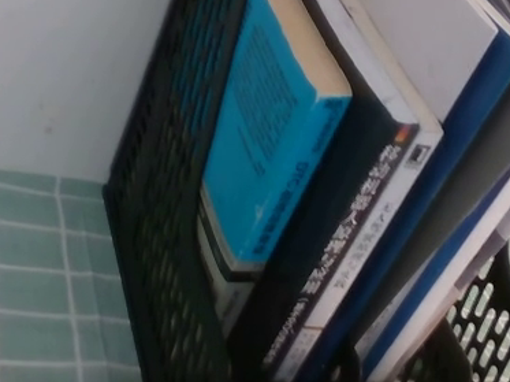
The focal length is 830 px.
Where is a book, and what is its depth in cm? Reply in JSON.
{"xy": [289, 93], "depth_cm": 40.0}
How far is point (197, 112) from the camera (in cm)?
50.5
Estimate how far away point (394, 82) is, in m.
0.391
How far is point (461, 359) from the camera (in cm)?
55.6
